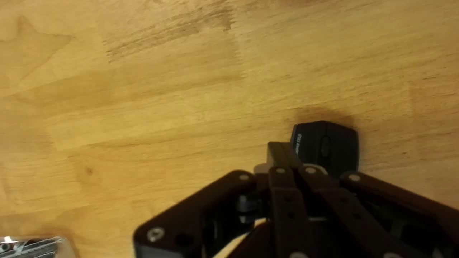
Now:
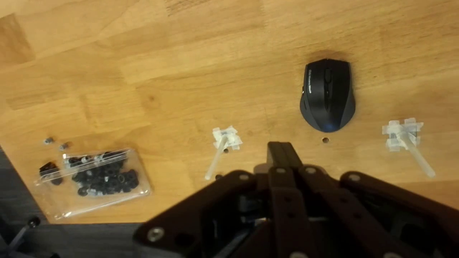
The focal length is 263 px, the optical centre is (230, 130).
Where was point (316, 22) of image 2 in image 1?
[315, 74]
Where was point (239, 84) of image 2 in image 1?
[208, 156]
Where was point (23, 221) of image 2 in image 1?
out of view
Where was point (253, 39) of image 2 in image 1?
[226, 96]
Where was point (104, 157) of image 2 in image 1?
[26, 247]
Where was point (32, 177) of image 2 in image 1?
out of view
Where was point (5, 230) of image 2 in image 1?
out of view
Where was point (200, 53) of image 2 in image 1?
[153, 113]
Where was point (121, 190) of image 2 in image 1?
out of view
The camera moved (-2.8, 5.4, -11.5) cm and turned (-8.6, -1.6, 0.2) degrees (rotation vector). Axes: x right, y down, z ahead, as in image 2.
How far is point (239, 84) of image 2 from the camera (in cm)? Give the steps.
Match in image 1: (208, 156)
Lens distortion: small
Corrected for the turn = (208, 156) rotated by (8.6, 1.6, -0.2) degrees = (215, 116)
Shift in y = 116 - 84 = 32 px
Pixels from centre = 116 - 130 = -14 px
Depth = (focal length * move down - pixels from centre * move ahead) / shift = (263 * 5.4 - (-14) * (-11.5)) / 32 = (1420.2 - 161) / 32 = 1259.2 / 32 = 39.4 cm
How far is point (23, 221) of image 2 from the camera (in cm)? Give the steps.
Match in image 1: out of view, so can't triangulate
Depth ~ 211.8 cm
